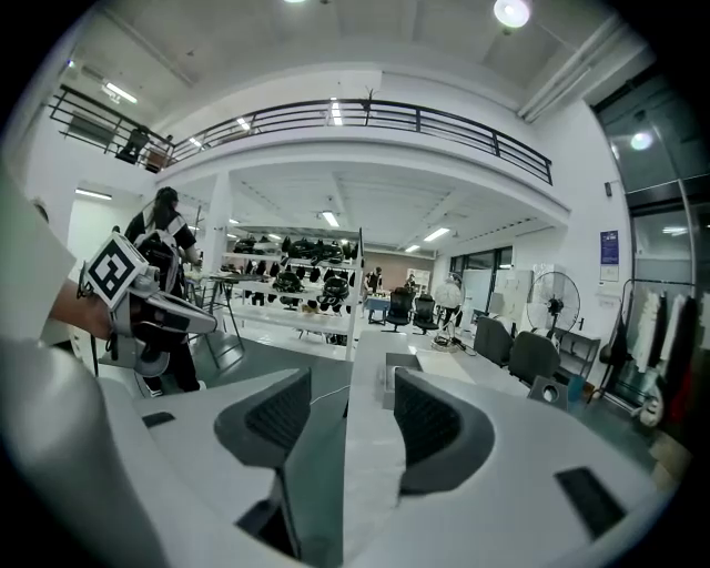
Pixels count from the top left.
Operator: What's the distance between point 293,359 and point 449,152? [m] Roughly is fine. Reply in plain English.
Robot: roughly 3.0 m
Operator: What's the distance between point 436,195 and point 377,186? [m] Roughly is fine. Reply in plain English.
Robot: roughly 1.0 m
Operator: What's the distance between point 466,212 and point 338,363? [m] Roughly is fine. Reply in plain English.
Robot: roughly 3.6 m
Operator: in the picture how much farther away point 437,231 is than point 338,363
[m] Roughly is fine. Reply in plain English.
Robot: 1.5 m behind.
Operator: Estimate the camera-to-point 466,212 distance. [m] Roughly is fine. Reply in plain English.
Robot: Somewhere near 2.8 m.
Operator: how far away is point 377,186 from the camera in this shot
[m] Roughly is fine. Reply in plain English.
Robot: It's roughly 2.6 m from the lens.
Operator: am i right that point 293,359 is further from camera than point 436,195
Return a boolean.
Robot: False
